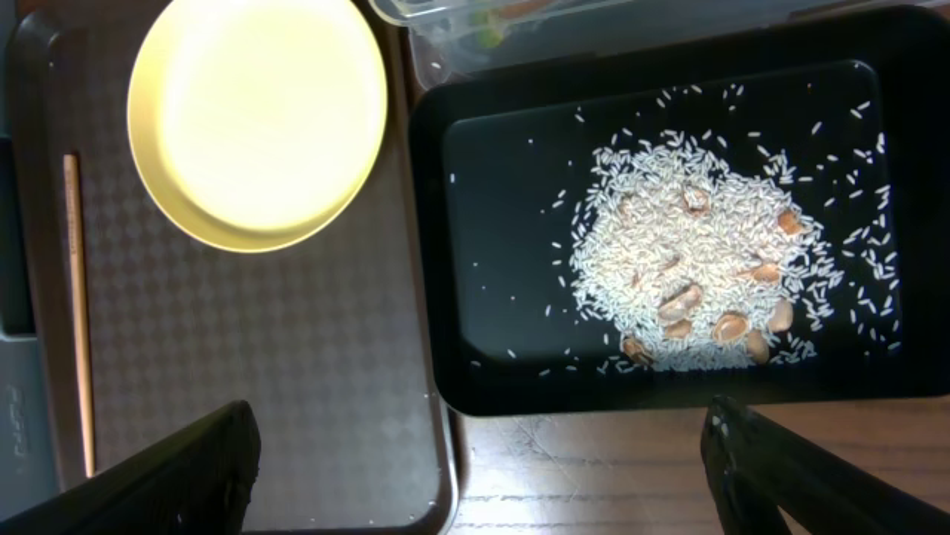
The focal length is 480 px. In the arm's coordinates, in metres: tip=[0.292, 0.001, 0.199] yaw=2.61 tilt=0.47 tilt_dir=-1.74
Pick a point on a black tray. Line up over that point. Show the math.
Black tray: at (882, 43)
Where the gripper would land: (530, 324)
Offset right in the picture ≈ 0.180 m
Offset up in the picture ≈ 0.152 m
Picture right, in the arm's axes = (cos(yaw), sin(yaw)) = (cos(2.61), sin(2.61)) = (-0.862, 0.507)
Picture up, in the arm's axes = (-sin(yaw), cos(yaw)) = (-0.507, -0.862)
Move = offset right × picture right + offset up × picture up = 0.180 × (-0.862, 0.507) + 0.152 × (-0.507, -0.862) = (-0.232, -0.040) m
New position = tip + move = (0.292, 0.001) + (-0.232, -0.040) = (0.060, -0.039) m
Length of the move = √((-0.232)² + (-0.040)²) = 0.235 m
Already lined up (within 0.02 m)? 0.235 ≥ 0.02, so no
